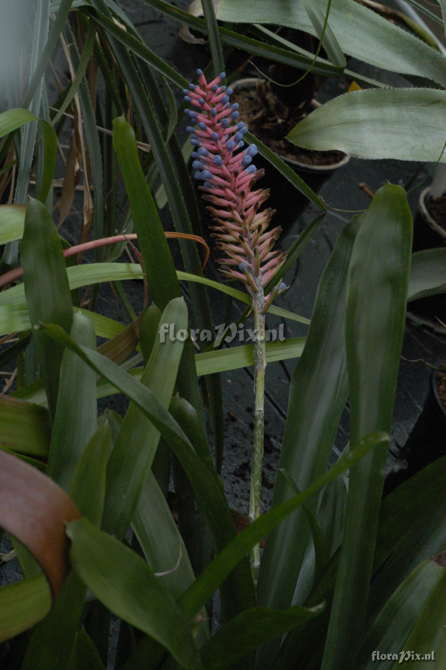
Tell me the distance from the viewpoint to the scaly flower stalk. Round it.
0.67 m
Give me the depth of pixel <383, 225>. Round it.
0.57 m
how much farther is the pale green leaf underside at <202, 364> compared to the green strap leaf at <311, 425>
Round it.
0.11 m
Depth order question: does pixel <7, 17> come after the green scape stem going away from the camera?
yes
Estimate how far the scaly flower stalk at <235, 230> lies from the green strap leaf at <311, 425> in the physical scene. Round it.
0.19 m
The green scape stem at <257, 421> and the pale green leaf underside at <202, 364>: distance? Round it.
0.13 m
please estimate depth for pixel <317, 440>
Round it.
0.66 m
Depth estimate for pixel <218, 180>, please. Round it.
0.66 m
